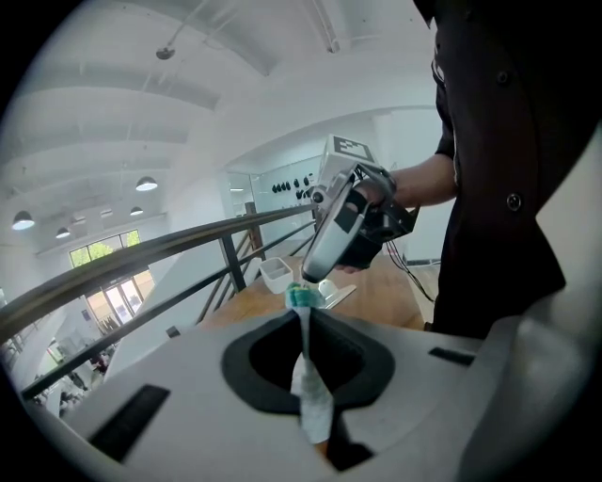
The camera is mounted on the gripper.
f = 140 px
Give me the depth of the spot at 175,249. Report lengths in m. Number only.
0.42
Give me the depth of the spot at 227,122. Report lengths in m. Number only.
2.24
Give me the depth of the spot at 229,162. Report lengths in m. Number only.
2.50
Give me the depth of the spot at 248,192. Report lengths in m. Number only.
4.35
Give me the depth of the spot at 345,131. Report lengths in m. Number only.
2.81
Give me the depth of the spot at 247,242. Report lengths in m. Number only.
2.76
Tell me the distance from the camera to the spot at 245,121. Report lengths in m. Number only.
2.10
